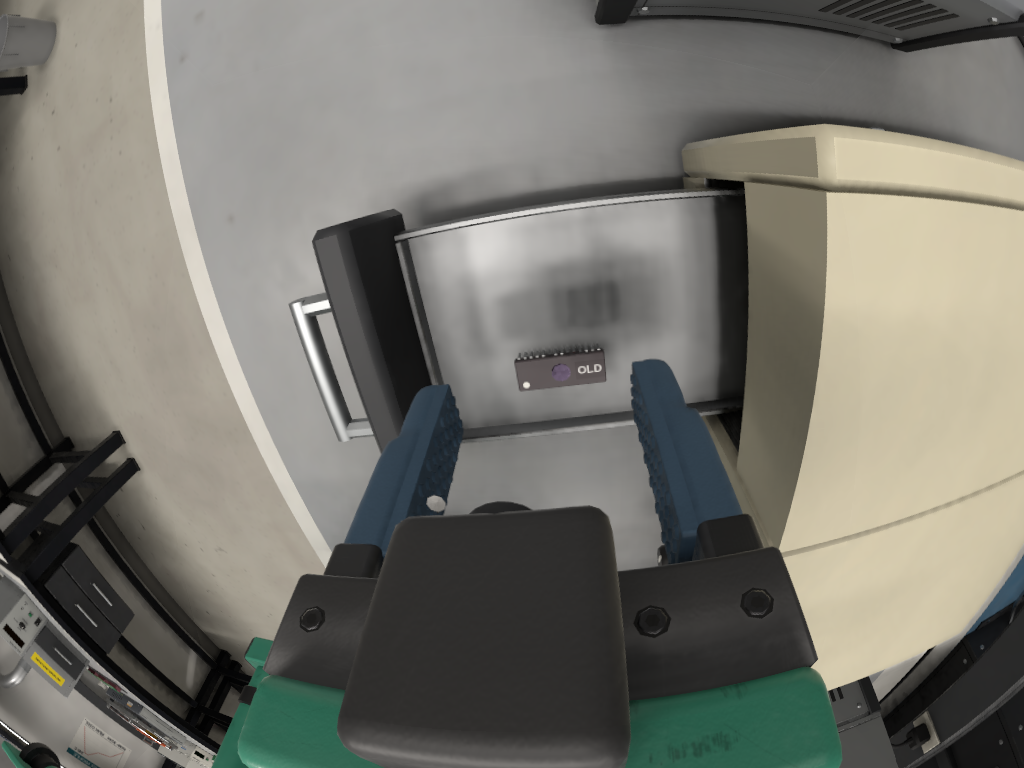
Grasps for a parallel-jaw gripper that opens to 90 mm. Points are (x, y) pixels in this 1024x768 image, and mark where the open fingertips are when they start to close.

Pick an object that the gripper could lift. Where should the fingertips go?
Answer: [[555, 323], [564, 403]]

